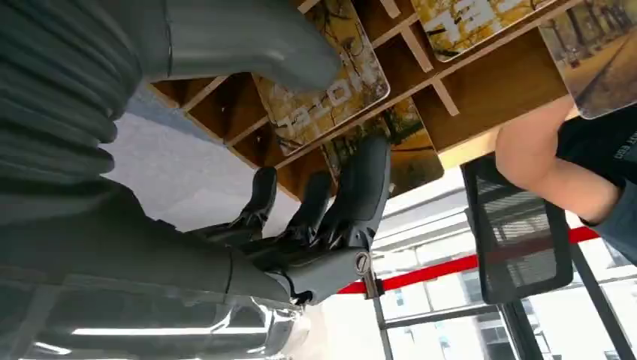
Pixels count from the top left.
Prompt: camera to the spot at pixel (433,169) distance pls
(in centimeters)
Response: 11.7 cm

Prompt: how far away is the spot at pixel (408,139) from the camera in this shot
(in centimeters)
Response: 12.0 cm

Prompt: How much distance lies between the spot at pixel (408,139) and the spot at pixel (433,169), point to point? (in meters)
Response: 0.014 m

